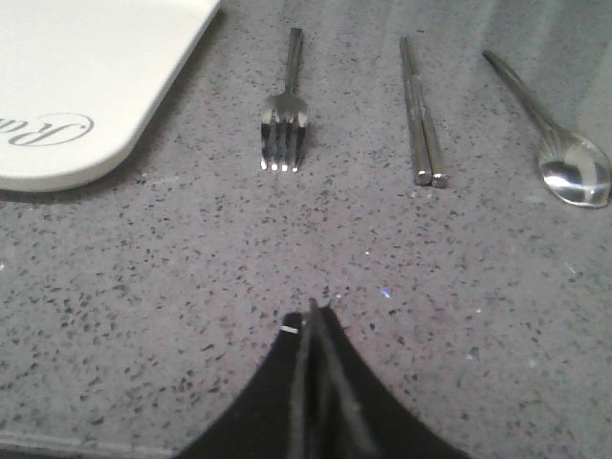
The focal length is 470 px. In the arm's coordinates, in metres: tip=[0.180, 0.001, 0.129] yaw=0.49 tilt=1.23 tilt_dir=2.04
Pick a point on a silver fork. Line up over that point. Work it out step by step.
Silver fork: at (285, 110)
Where the gripper would land: (309, 405)
Offset right in the picture ~ -0.011 m
Offset up in the picture ~ 0.145 m
Picture right, in the arm's axes = (cos(yaw), sin(yaw)) = (cos(0.49), sin(0.49)) = (0.882, 0.471)
Picture up, in the arm's axes = (-sin(yaw), cos(yaw)) = (-0.471, 0.882)
Move = offset right * picture right + offset up * picture up = -0.011 * (0.882, 0.471) + 0.145 * (-0.471, 0.882) = (-0.078, 0.123) m
New position = tip + move = (0.180, 0.001) + (-0.078, 0.123) = (0.102, 0.124) m
Distance to move = sqrt((-0.078)**2 + 0.123**2) = 0.146 m
Lined up before moving (within 0.02 m)? 0.146 >= 0.02, so no
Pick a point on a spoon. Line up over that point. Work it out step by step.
Spoon: at (575, 167)
Where the gripper would land: (309, 405)
Offset right in the picture ~ 0.134 m
Offset up in the picture ~ 0.129 m
Picture right, in the arm's axes = (cos(yaw), sin(yaw)) = (cos(0.49), sin(0.49)) = (0.882, 0.471)
Picture up, in the arm's axes = (-sin(yaw), cos(yaw)) = (-0.471, 0.882)
Move = offset right * picture right + offset up * picture up = 0.134 * (0.882, 0.471) + 0.129 * (-0.471, 0.882) = (0.057, 0.177) m
New position = tip + move = (0.180, 0.001) + (0.057, 0.177) = (0.237, 0.178) m
Distance to move = sqrt(0.057**2 + 0.177**2) = 0.186 m
Lined up before moving (within 0.02 m)? 0.186 >= 0.02, so no
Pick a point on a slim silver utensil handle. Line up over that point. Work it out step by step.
Slim silver utensil handle: at (296, 32)
Where the gripper would land: (309, 405)
Offset right in the picture ~ -0.006 m
Offset up in the picture ~ 0.289 m
Picture right, in the arm's axes = (cos(yaw), sin(yaw)) = (cos(0.49), sin(0.49)) = (0.882, 0.471)
Picture up, in the arm's axes = (-sin(yaw), cos(yaw)) = (-0.471, 0.882)
Move = offset right * picture right + offset up * picture up = -0.006 * (0.882, 0.471) + 0.289 * (-0.471, 0.882) = (-0.141, 0.252) m
New position = tip + move = (0.180, 0.001) + (-0.141, 0.252) = (0.039, 0.253) m
Distance to move = sqrt((-0.141)**2 + 0.252**2) = 0.289 m
Lined up before moving (within 0.02 m)? 0.289 >= 0.02, so no
